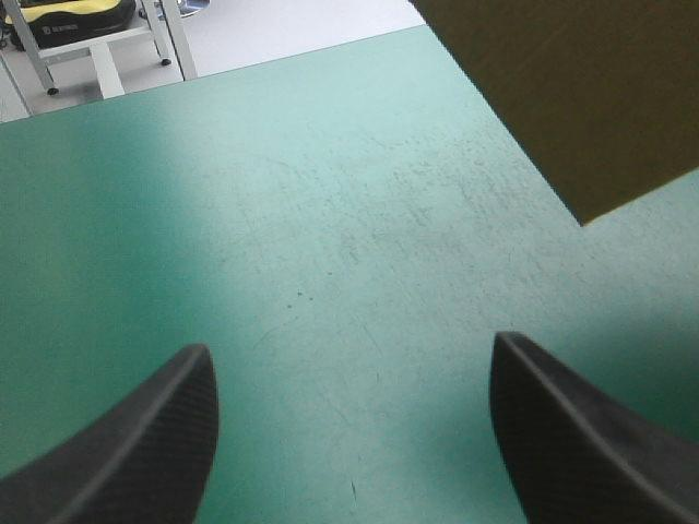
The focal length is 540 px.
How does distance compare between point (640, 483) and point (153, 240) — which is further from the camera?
point (153, 240)

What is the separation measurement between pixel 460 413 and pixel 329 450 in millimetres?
81

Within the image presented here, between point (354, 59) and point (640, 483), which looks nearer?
point (640, 483)

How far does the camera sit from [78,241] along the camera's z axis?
47.2cm

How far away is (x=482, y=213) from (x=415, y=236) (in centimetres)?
6.4

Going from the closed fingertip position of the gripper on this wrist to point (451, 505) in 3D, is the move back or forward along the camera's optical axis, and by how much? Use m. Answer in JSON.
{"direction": "forward", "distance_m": 0.166}

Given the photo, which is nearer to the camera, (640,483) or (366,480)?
(640,483)

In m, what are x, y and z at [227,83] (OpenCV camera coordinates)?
(-0.149, -0.192, 0.686)

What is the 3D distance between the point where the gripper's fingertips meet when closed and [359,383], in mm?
233

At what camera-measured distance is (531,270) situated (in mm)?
405

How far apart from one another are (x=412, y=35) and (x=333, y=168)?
32.7cm

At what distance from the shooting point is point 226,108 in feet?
2.091

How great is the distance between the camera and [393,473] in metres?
0.300

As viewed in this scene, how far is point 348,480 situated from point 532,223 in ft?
0.839

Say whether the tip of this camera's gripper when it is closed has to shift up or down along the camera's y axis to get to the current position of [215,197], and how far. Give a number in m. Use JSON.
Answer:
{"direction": "up", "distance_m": 0.067}

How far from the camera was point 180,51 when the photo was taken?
5.714 feet

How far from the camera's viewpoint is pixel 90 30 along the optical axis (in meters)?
2.459

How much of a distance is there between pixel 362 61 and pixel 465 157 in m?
0.255

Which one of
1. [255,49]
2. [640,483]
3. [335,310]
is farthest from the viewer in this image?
[255,49]

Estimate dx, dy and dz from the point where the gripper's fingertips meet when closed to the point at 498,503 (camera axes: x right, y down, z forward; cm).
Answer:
(7.8, 10.9, 16.5)

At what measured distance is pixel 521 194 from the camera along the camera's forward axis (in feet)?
1.556

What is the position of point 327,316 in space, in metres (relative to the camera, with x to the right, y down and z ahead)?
(-0.013, 0.058, 0.388)

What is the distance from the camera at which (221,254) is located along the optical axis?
17.55 inches

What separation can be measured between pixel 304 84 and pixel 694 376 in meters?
0.507

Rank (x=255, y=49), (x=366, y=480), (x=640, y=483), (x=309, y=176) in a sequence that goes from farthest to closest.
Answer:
(x=255, y=49), (x=309, y=176), (x=366, y=480), (x=640, y=483)

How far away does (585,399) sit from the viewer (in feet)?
0.287

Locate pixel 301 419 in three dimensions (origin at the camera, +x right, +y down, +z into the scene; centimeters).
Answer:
(-2.6, 11.2, 32.9)
